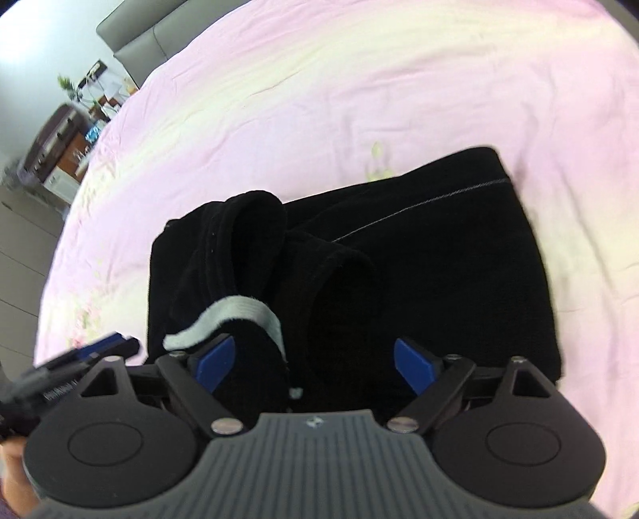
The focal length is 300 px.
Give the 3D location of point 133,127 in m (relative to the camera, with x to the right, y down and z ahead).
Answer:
(-0.497, -0.372, 0.603)

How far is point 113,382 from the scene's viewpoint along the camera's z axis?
0.072m

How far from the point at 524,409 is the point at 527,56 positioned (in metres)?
0.345

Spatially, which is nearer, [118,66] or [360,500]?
[360,500]

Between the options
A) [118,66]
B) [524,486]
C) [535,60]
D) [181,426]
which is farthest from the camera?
[118,66]

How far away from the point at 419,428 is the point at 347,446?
0.057 ft

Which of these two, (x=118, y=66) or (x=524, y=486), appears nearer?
(x=524, y=486)

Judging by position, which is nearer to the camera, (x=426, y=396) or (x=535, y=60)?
(x=426, y=396)

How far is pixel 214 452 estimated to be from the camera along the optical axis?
0.048m

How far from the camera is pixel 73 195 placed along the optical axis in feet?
4.896

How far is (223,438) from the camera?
5.2cm

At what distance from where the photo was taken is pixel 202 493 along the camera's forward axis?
0.122 feet

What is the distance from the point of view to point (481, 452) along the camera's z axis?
46 mm

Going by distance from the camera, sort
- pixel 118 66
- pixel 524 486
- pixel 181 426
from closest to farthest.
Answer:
pixel 524 486 < pixel 181 426 < pixel 118 66

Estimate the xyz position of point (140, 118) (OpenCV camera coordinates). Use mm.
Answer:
(-465, -385, 589)

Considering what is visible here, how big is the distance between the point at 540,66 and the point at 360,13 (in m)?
0.280

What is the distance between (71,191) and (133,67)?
111.5cm

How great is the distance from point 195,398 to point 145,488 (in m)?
0.032

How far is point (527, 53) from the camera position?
0.200m

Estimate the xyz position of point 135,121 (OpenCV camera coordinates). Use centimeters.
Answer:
(-49.5, -39.0, 60.4)

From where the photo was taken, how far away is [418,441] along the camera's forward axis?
0.168 feet

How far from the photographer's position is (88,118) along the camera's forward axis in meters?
1.289

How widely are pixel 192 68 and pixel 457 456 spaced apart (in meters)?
0.747
